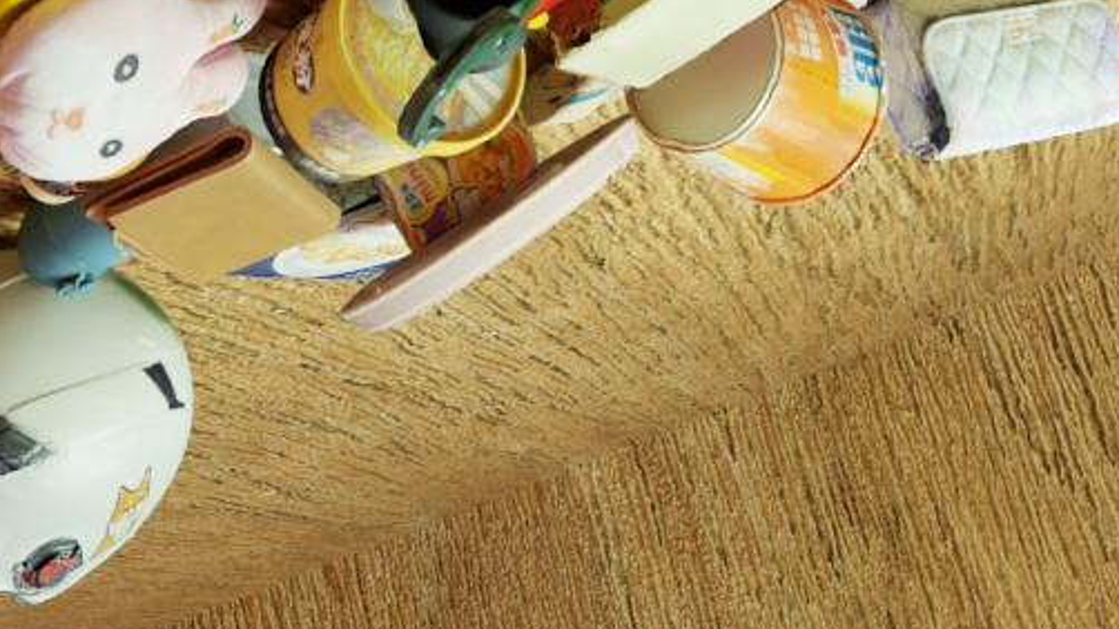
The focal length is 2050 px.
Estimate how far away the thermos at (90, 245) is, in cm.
122.2
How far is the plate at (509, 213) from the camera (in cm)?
132.7
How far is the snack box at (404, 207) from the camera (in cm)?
146.1
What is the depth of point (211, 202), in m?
1.146
